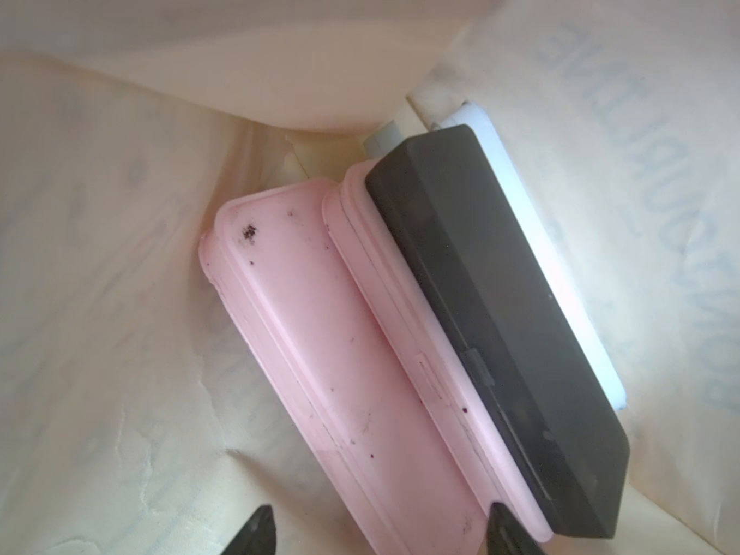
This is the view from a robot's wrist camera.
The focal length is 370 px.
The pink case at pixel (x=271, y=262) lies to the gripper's left.
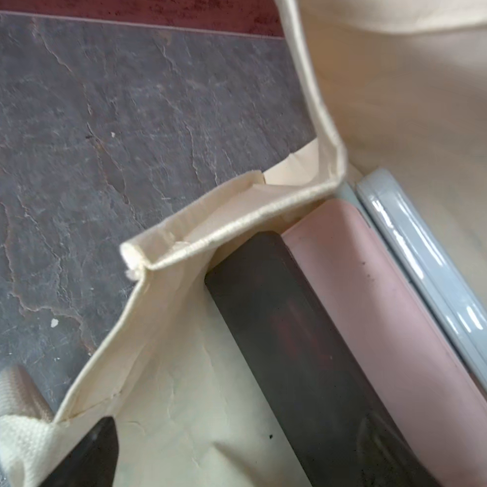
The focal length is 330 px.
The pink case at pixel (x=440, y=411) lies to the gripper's right.
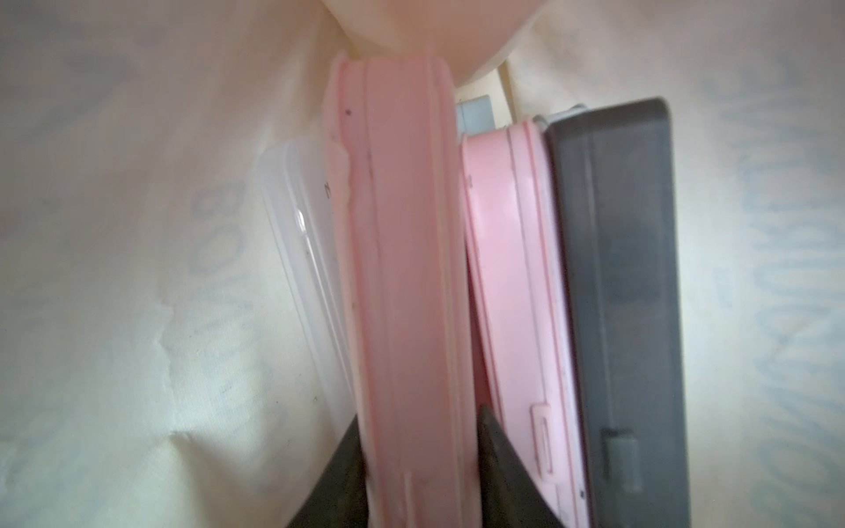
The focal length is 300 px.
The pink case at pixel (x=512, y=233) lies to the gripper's right.
